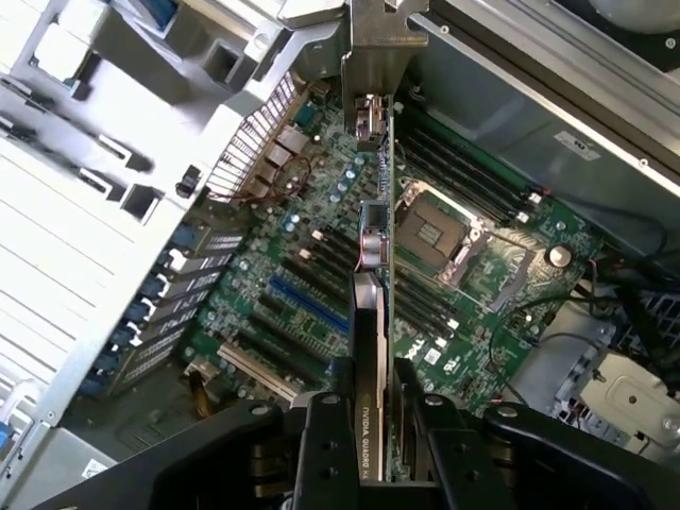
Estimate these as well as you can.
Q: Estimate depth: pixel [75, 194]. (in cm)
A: 42.3
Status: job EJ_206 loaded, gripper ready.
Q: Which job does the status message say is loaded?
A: The loaded job is EJ_206.
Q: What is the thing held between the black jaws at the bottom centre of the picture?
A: It is a graphics card, seen edge-on, with NVIDIA Quadro lettering on its side.
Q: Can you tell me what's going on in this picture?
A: A black gripper is holding a graphics card above the green motherboard of an open computer case.
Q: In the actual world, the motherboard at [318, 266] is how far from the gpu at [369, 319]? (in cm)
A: 25.1
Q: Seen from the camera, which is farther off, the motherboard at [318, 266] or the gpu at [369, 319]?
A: motherboard
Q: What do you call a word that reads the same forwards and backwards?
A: A word that reads the same in both directions is called a palindrome.
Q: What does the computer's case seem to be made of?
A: The case seems to be made mostly of sheet metal.
